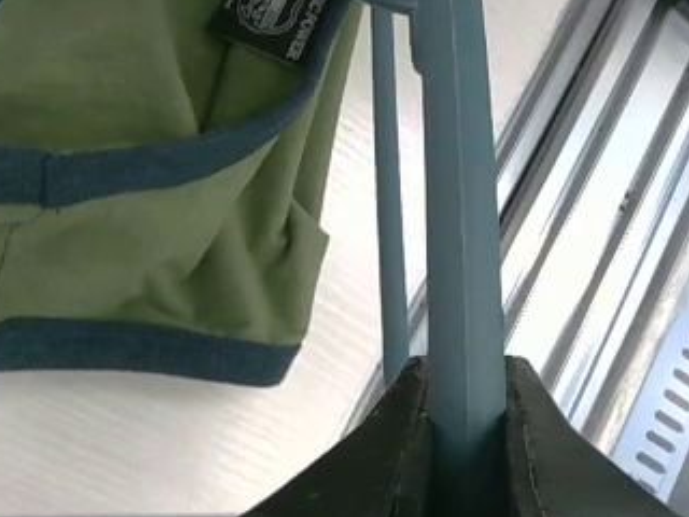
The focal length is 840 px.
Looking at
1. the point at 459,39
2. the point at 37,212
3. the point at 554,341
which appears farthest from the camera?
the point at 554,341

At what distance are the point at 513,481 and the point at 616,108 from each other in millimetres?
326

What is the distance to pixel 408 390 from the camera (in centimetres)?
12.5

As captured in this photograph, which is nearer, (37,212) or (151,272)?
(37,212)

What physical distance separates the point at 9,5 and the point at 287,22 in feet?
0.296

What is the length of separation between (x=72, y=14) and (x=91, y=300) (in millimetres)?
93

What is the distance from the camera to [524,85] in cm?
37.0

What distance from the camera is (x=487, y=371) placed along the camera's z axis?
0.362ft

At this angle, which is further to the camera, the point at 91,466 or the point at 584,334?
the point at 584,334

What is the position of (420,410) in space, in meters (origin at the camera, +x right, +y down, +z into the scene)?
(0.011, 0.021, 0.115)

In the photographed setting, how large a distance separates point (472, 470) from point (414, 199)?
8.95 inches

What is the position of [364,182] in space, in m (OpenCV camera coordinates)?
(0.009, -0.031, 0.345)

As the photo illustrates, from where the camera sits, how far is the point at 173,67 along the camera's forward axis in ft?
0.932

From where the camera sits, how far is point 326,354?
33.6 cm

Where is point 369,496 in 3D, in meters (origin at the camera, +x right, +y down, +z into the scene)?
(0.003, 0.024, 0.087)

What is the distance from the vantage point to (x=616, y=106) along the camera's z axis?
383 mm

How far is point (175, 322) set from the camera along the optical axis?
0.958 ft

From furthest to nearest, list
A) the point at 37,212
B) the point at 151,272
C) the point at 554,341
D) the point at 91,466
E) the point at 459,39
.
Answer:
1. the point at 554,341
2. the point at 91,466
3. the point at 151,272
4. the point at 37,212
5. the point at 459,39

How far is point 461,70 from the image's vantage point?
125mm

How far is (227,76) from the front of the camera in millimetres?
313

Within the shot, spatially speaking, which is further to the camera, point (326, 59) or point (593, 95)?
point (593, 95)

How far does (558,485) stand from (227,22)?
10.15 inches
